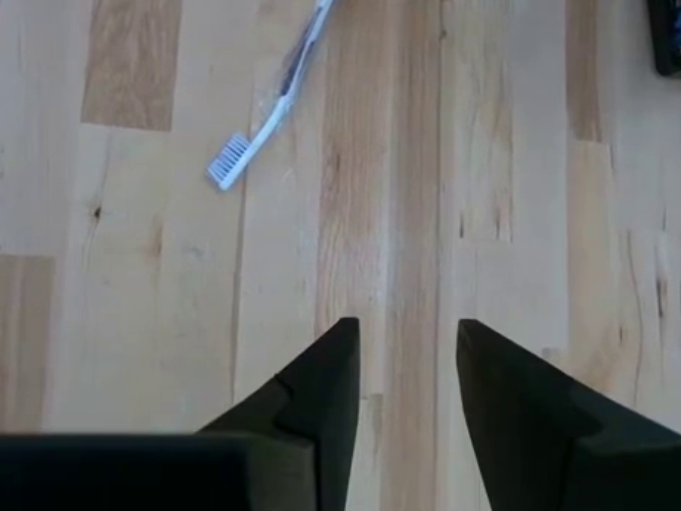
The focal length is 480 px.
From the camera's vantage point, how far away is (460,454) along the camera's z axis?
0.29 metres

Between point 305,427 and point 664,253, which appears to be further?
point 664,253

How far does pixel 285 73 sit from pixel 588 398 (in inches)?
10.67

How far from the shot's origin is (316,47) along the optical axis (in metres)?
0.30

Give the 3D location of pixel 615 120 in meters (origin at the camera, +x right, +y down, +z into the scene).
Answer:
(0.205, -0.101, 0.345)

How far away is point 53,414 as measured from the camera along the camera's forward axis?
25.0cm

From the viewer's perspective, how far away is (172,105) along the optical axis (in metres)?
0.28

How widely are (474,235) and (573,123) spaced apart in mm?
118

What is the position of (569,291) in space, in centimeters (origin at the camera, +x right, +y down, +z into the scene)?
(15.9, 2.5, 32.3)

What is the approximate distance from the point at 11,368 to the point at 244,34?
8.75 inches

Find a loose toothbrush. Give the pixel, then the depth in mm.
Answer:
(278,110), 287 mm

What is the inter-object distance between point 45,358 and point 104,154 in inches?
4.38

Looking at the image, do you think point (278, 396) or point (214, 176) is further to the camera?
point (214, 176)

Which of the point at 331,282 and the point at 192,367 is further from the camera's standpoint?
the point at 331,282

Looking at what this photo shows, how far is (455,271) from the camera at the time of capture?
0.31 metres

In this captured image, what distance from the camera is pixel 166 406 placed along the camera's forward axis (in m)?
0.26

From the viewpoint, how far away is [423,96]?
0.31 meters

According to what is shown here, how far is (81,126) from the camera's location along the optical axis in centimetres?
26.5
